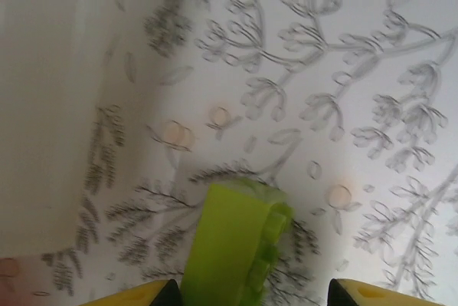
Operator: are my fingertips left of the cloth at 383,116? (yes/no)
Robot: yes
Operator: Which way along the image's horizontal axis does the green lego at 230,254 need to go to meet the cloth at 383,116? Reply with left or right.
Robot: right
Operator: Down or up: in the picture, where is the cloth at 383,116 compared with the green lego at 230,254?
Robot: up
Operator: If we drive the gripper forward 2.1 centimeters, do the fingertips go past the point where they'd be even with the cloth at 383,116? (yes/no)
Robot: no
